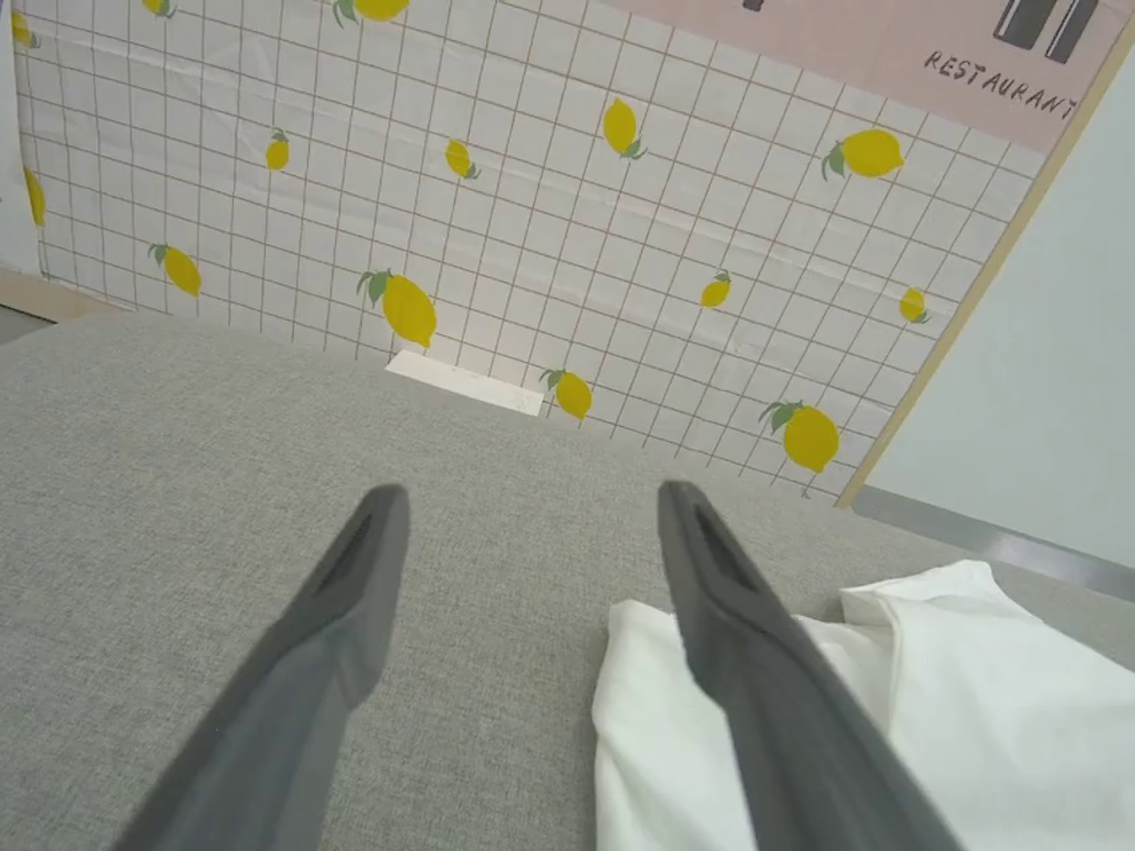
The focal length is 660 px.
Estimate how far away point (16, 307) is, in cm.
103.9
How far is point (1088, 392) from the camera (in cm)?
100.0
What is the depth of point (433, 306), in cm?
91.3
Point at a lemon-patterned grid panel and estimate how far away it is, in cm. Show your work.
Pixel: (484, 201)
Endpoints: (17, 58), (948, 317)
Size in pixels = √((948 - 17)² + (317 - 58)²) = 966 px
Real size ≈ 124.6 cm
Depth = focal length · real size / size in pixels = 660 · 124.6 / 966 = 85.1 cm
